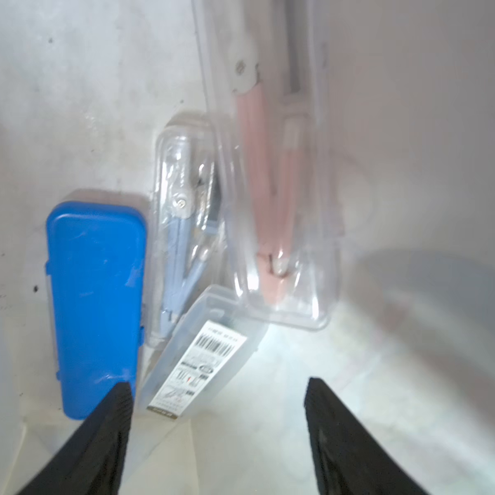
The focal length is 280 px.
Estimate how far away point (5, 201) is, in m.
0.156
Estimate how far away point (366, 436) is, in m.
0.071
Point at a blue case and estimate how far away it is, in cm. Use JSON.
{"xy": [96, 236], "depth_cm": 15.4}
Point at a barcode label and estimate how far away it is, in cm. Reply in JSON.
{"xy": [212, 353], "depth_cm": 18.1}
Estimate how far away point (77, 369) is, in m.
0.196
